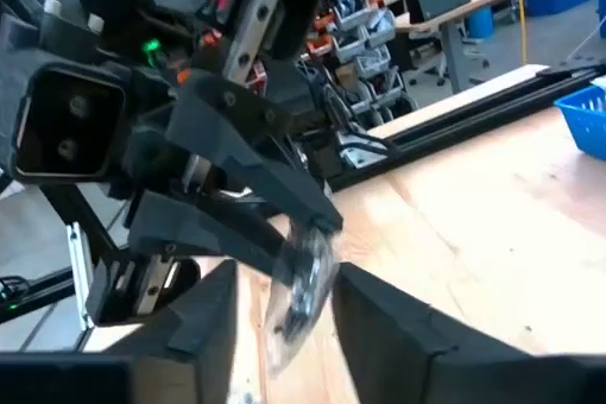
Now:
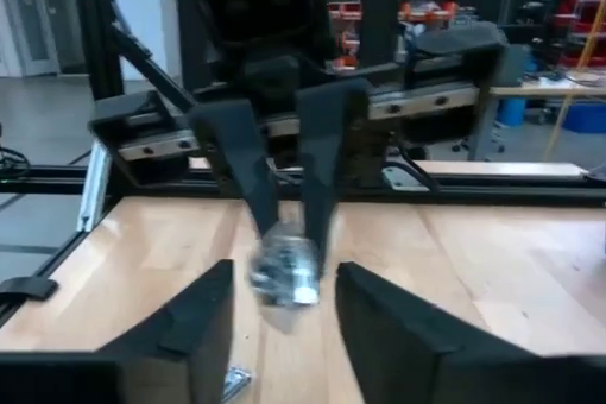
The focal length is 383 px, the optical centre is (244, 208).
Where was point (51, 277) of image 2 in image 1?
hidden
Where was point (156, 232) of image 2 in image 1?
hidden
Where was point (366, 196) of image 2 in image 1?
[338, 185]
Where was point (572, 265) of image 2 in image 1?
[548, 175]
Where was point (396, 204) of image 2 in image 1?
[366, 181]
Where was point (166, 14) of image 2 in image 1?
hidden
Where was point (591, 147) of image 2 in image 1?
[574, 22]
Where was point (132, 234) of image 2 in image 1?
hidden
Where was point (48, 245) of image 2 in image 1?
hidden
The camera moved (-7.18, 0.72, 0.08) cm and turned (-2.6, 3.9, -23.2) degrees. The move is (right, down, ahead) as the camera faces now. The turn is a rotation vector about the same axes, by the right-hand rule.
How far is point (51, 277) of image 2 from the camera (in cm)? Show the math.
Same point in image 1: hidden, so can't triangulate
Estimated depth: about 38.8 cm
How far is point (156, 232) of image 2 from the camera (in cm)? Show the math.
Same point in image 1: hidden, so can't triangulate
Estimated depth: about 46.6 cm
